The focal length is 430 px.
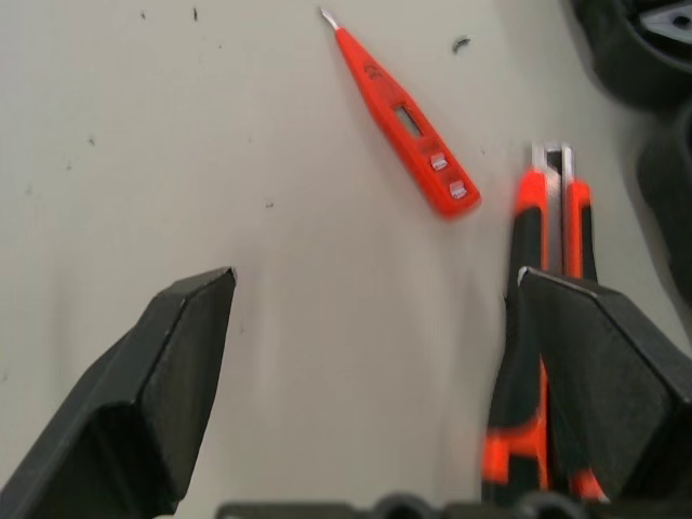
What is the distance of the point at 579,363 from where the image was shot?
0.08 m

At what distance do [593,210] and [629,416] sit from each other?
0.12 meters

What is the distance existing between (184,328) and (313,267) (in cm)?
8.5

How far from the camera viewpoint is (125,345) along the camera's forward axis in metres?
0.07

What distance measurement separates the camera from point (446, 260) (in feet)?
0.52

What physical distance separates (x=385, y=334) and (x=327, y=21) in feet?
0.47

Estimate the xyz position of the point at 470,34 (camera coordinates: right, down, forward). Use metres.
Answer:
(0.058, -0.105, 0.196)

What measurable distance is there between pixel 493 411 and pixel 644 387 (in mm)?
83

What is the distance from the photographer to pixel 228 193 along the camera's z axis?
0.16 meters

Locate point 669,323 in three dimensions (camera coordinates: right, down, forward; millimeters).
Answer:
(119, 23, 154)

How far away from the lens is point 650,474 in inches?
2.49

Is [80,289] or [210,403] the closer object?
[210,403]

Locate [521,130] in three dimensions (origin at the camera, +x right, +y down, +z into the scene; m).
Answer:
(0.074, -0.055, 0.180)

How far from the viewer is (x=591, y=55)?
0.634ft

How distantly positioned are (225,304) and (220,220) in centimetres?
6.8

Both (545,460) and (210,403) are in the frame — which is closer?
(210,403)

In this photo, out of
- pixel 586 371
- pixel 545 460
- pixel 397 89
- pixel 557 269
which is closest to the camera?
pixel 586 371

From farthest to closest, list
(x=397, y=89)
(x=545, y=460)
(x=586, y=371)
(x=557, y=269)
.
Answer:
(x=397, y=89), (x=557, y=269), (x=545, y=460), (x=586, y=371)

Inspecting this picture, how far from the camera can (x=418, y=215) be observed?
0.539ft

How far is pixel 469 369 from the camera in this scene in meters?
0.15

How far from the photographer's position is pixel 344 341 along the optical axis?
0.15 m

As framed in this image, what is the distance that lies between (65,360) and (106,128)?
0.09m
